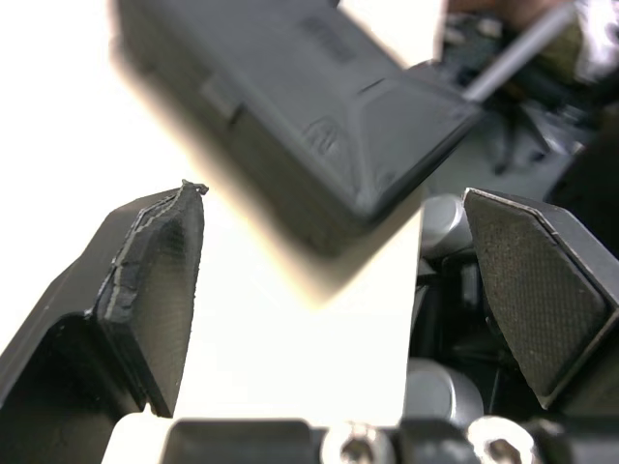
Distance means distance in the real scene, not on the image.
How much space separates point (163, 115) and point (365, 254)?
0.162m

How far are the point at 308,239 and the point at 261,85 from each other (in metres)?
0.100

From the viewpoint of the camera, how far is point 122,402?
64 mm

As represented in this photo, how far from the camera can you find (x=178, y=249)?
0.074m

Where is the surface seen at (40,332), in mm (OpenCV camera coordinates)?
(-38, 14, 52)

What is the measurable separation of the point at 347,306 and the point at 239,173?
109 mm

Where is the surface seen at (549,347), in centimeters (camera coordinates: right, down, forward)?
(4.4, 2.1, 6.8)

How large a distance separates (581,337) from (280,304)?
0.540ft

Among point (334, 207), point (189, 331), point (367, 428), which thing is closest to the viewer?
point (367, 428)

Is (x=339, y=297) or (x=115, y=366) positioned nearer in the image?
(x=115, y=366)

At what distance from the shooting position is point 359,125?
0.242 meters

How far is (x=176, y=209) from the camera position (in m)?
0.077

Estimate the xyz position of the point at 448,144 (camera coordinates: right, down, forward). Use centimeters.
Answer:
(10.0, -6.3, 27.4)

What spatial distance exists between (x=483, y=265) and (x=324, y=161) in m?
0.143

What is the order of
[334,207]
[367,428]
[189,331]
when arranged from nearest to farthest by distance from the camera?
[367,428] < [189,331] < [334,207]

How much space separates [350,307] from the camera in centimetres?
22.9

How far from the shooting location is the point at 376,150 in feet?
0.780

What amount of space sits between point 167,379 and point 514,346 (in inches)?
2.75

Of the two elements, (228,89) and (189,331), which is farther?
(228,89)

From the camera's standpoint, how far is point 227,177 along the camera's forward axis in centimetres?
23.9

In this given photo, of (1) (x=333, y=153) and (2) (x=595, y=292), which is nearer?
(2) (x=595, y=292)

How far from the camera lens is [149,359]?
6.1 centimetres

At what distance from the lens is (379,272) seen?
248 millimetres
